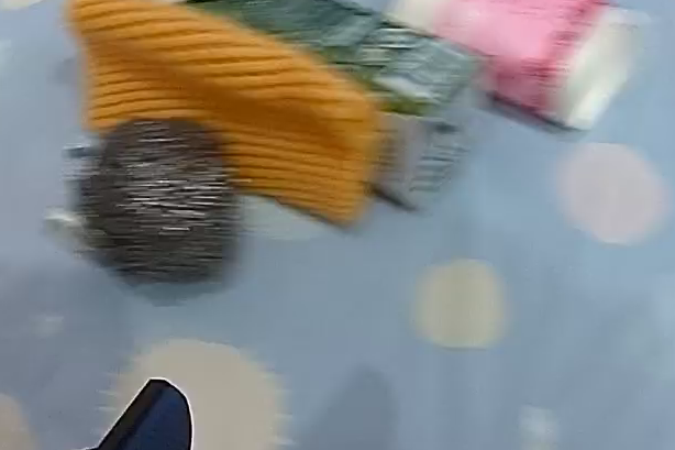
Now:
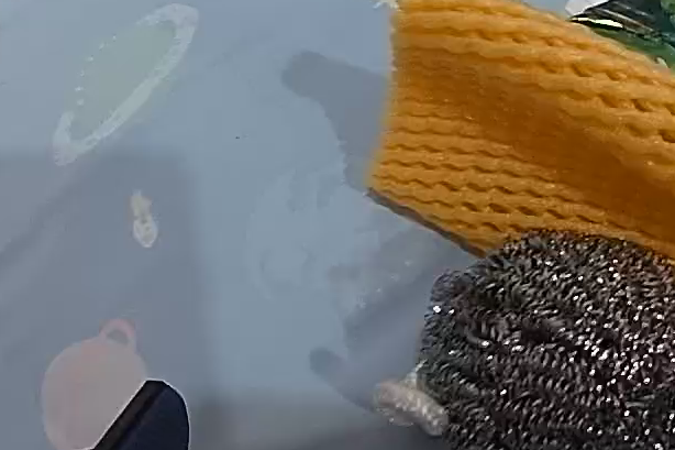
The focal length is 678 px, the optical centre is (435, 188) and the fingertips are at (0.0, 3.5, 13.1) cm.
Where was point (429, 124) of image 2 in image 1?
[109, 79]
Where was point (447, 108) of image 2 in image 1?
[115, 66]
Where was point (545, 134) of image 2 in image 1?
[150, 65]
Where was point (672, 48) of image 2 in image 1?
[239, 4]
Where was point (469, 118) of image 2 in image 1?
[126, 69]
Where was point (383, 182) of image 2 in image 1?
[94, 121]
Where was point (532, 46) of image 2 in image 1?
[131, 15]
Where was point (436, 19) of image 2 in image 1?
[89, 11]
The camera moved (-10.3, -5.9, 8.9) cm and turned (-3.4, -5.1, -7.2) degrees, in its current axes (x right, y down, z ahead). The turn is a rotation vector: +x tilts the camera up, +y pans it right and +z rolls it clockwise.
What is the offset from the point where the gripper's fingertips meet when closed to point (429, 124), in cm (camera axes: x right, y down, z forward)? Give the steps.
In image 1: (109, 79)
Lens distortion: too large to triangulate
Estimated depth ~ 16.7 cm
Right of the camera = (x - centre x) * depth / focal length = (429 - 435) * 16.7 / 678 = -0.1 cm
Down from the camera = (y - centre y) * depth / focal length = (124 - 188) * 16.7 / 678 = -1.6 cm
Offset = (right, down, depth) - fingertips = (-0.1, -1.6, 16.7) - (0.0, 3.5, 13.1) = (-0.1, -5.1, 3.6) cm
Between the fingers? no
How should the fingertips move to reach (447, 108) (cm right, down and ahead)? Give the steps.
In image 1: (115, 66)
Lens distortion: too large to triangulate
Estimated depth ~ 16.1 cm
Right of the camera = (x - centre x) * depth / focal length = (447 - 435) * 16.1 / 678 = 0.3 cm
Down from the camera = (y - centre y) * depth / focal length = (108 - 188) * 16.1 / 678 = -1.9 cm
Offset = (right, down, depth) - fingertips = (0.3, -1.9, 16.1) - (0.0, 3.5, 13.1) = (0.3, -5.4, 3.0) cm
Between the fingers? no
